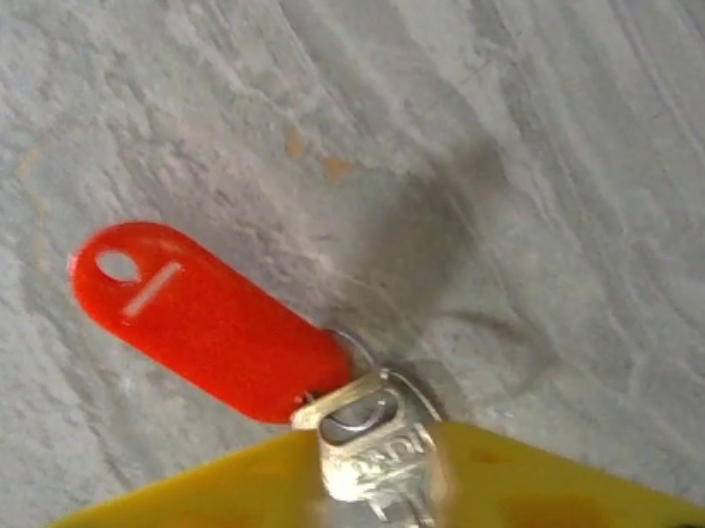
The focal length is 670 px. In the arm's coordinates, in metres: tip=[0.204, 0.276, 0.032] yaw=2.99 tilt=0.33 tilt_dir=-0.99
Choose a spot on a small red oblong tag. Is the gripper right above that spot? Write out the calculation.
Small red oblong tag: pixel (208, 321)
Where the gripper would land: (404, 396)
Gap right in the picture: about -0.028 m
Gap up in the picture: about 0.016 m
Picture right, in the arm's axes = (cos(yaw), sin(yaw)) = (cos(2.99), sin(2.99)) = (-0.989, 0.151)
Picture up, in the arm's axes = (-sin(yaw), cos(yaw)) = (-0.151, -0.989)
Move = gap right * picture right + gap up * picture up = -0.028 * (-0.989, 0.151) + 0.016 * (-0.151, -0.989) = (0.025, -0.020) m
Goal = tip + move = (0.204, 0.276) + (0.025, -0.020) = (0.229, 0.256) m
Distance to move = sqrt(0.025^2 + (-0.020)^2) = 0.032 m
Lined up (within 0.02 m)? 0.032 >= 0.02, so no
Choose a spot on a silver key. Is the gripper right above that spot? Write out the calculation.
Silver key: pixel (379, 453)
Where the gripper would land: (404, 396)
Gap right in the picture: about -0.004 m
Gap up in the picture: about -0.012 m
Picture right, in the arm's axes = (cos(yaw), sin(yaw)) = (cos(2.99), sin(2.99)) = (-0.989, 0.151)
Picture up, in the arm's axes = (-sin(yaw), cos(yaw)) = (-0.151, -0.989)
Move = gap right * picture right + gap up * picture up = -0.004 * (-0.989, 0.151) + (-0.012) * (-0.151, -0.989) = (0.006, 0.011) m
Goal = tip + move = (0.204, 0.276) + (0.006, 0.011) = (0.210, 0.287) m
Distance to move = sqrt(0.006^2 + 0.011^2) = 0.013 m
Lined up (within 0.02 m)? 0.013 < 0.02, so yes
